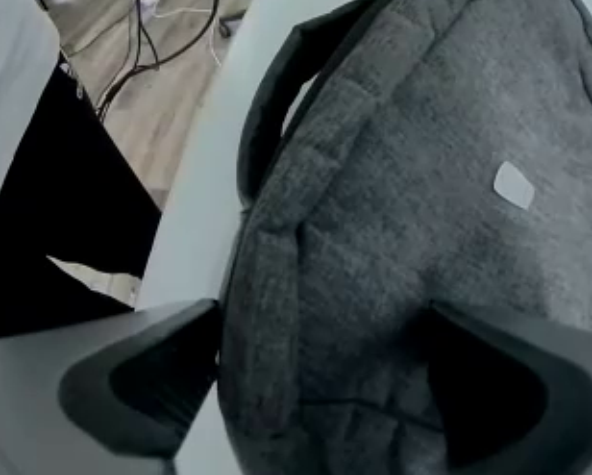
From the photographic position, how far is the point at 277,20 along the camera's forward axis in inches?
7.14

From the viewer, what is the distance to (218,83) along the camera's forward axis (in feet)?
0.530

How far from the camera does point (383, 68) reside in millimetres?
76

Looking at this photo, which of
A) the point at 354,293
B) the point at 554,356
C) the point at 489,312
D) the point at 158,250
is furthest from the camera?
the point at 158,250

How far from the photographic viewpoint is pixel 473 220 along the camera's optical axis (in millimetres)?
109

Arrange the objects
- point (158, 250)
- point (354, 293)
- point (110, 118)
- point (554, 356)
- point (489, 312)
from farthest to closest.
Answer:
point (110, 118) → point (158, 250) → point (354, 293) → point (489, 312) → point (554, 356)

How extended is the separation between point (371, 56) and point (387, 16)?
19 mm

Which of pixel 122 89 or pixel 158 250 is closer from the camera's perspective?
pixel 158 250

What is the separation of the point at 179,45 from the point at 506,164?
1562 mm

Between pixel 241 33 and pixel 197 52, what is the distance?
1.305 meters

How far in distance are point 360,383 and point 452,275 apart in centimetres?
5.3

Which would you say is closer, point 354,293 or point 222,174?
point 354,293

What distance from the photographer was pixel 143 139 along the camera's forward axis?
3.471ft

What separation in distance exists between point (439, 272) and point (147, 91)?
140.5 centimetres

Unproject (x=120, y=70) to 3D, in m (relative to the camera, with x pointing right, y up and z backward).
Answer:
(-0.890, 0.763, -1.148)

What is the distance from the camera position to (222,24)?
116.5cm

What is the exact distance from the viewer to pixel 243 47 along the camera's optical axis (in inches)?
6.76

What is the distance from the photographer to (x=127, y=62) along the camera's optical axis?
1160 millimetres

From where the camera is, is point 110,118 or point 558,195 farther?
point 110,118

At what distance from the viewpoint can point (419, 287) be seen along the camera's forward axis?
4.19 inches

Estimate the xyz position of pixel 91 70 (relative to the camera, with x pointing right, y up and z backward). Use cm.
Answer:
(-107.9, 78.0, -115.3)

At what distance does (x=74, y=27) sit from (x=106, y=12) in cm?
23.1

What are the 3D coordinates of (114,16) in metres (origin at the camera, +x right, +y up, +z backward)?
(-1.147, 1.243, -1.261)
